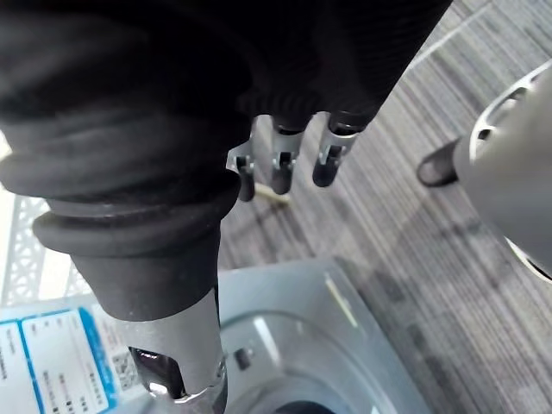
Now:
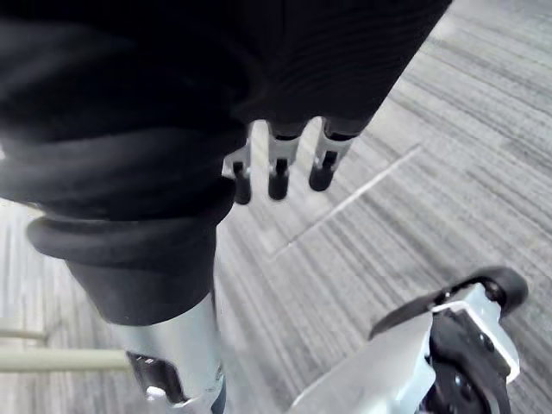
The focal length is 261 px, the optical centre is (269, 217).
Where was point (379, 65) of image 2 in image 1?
on the gripper
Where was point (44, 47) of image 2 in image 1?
on the gripper
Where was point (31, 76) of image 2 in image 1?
on the gripper
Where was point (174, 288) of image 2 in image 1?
on the gripper
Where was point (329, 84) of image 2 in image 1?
on the gripper
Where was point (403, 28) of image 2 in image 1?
on the gripper
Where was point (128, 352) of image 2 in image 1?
on the gripper
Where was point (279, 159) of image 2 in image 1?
on the gripper
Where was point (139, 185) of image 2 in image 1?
on the gripper
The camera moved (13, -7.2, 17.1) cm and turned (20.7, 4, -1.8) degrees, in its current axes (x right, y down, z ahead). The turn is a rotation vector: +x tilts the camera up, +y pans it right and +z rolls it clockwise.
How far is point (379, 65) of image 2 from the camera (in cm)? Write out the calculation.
Match in image 1: it moves with the camera, so can't triangulate
Estimated depth ≈ 6.8 cm
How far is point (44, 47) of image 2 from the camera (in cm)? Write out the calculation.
Match in image 1: it moves with the camera, so can't triangulate
Estimated depth ≈ 3.2 cm
